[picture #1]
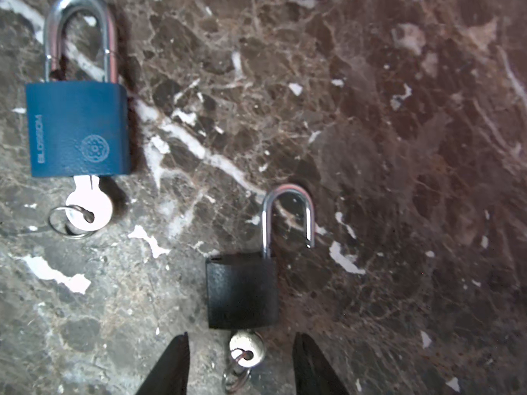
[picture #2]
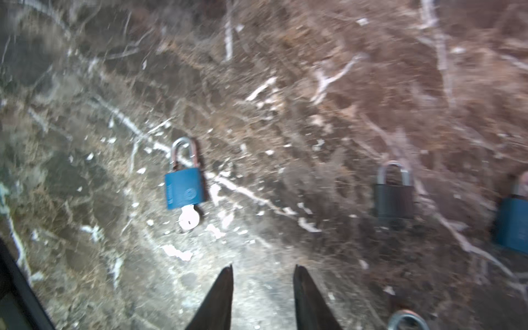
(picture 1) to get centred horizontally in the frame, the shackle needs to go right.
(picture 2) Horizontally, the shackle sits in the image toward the right.
